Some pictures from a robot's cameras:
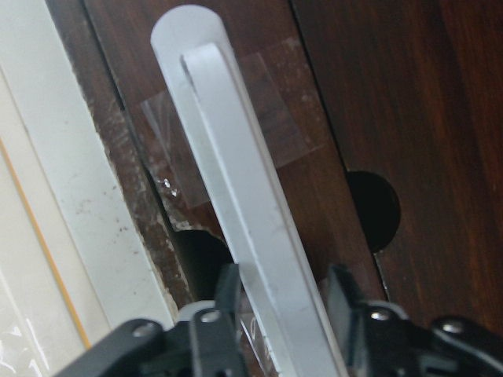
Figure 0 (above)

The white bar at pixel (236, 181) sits 4.8 inches from the camera.
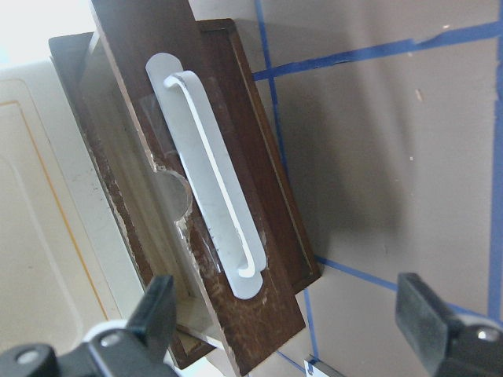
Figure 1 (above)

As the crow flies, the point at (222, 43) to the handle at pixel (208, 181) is 8.4 inches.
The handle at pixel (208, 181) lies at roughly 11.4 inches from the camera.
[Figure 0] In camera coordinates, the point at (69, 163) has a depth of 6.2 inches.
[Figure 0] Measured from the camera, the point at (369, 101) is 6.3 inches away.
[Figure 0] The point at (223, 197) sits 5.6 inches from the camera.
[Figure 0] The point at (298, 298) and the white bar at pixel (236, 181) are 1.8 inches apart.
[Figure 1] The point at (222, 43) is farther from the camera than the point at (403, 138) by 4.5 inches.
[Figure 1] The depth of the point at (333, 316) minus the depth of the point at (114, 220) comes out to 5.3 inches.
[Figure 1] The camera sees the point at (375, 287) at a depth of 16.1 inches.
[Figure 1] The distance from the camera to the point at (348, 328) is 18.6 inches.
